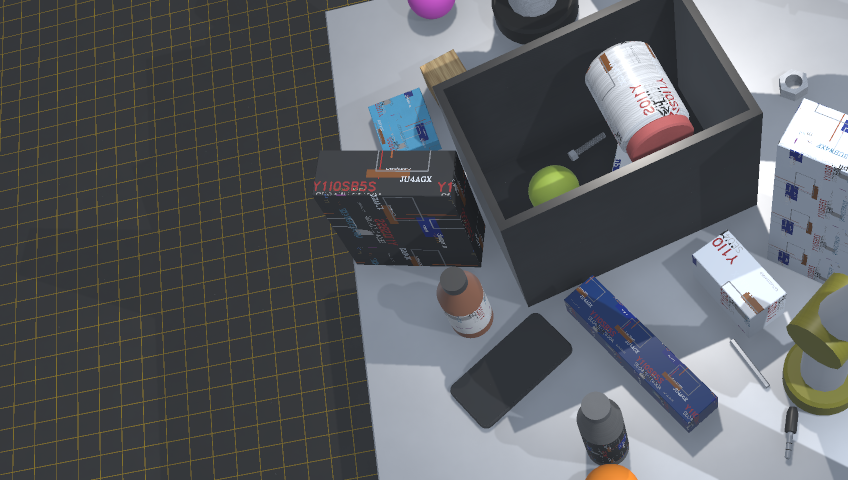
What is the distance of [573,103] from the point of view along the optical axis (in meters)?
1.52

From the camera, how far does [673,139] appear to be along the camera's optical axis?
134.5 centimetres

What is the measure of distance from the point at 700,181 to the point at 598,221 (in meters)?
0.12

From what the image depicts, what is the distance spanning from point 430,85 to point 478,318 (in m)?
0.33

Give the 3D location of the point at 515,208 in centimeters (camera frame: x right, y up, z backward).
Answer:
(11.4, 3.9, -155.5)

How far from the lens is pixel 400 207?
1.40m

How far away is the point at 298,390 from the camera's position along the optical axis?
223.9cm

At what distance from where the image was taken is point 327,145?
2441 millimetres

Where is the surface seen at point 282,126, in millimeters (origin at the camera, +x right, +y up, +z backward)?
(-282, 226, -2481)

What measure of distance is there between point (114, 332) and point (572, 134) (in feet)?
3.77

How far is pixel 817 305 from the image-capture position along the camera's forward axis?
3.961 feet

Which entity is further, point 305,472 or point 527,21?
point 305,472

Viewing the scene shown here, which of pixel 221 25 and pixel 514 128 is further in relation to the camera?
pixel 221 25

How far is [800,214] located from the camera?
4.309 feet

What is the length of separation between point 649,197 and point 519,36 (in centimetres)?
36.8

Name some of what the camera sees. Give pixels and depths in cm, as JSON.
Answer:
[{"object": "jar", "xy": [637, 99], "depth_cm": 133.2}, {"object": "bolt", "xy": [586, 146], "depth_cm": 156.0}]

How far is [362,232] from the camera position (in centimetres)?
147.6

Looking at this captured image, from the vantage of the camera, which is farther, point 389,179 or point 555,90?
point 555,90
